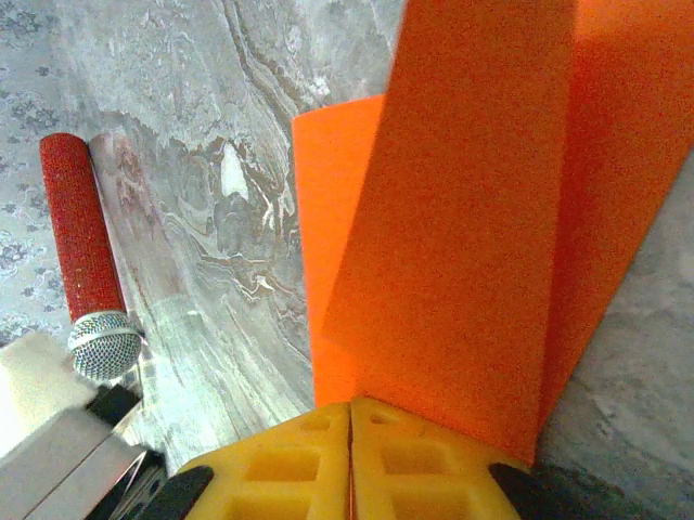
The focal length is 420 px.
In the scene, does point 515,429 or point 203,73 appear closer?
point 515,429

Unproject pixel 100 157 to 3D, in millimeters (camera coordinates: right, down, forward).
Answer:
(-211, -88, 357)

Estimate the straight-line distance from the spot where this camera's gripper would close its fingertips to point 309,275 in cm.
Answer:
3.6

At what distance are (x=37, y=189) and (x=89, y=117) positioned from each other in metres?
0.28

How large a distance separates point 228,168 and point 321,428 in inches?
3.71

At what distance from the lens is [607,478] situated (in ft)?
0.18

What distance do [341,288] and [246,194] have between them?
0.06 meters

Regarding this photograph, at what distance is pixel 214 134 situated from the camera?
5.73 inches

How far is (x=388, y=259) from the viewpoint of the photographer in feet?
0.24

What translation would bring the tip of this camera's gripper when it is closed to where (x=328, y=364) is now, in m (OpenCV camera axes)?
(-0.006, -0.010, 0.011)

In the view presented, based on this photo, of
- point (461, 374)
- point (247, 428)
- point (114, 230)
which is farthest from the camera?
point (114, 230)

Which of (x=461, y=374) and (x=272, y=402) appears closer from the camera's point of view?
(x=461, y=374)

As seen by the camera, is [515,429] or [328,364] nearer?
[515,429]

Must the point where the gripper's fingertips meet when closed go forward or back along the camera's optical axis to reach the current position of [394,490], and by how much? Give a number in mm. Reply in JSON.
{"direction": "back", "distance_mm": 35}

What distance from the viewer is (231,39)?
0.12m

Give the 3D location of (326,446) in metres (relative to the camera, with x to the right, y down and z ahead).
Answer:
(-0.004, 0.031, 0.070)

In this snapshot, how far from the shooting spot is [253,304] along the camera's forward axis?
14.3 cm

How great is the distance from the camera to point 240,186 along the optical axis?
0.14 meters

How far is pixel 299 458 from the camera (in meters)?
0.07

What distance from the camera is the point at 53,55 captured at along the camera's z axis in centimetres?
52.3

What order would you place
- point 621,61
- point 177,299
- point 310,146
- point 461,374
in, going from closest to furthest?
1. point 621,61
2. point 461,374
3. point 310,146
4. point 177,299

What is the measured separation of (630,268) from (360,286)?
4.6 centimetres

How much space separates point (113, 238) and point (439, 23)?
1.272 feet

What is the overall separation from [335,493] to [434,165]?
0.05 m

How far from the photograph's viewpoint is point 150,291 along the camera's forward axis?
283 mm

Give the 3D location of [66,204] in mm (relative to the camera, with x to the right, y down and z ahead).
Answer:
(-238, -48, 354)

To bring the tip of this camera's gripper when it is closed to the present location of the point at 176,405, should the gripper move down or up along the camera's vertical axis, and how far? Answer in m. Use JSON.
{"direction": "down", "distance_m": 0.061}
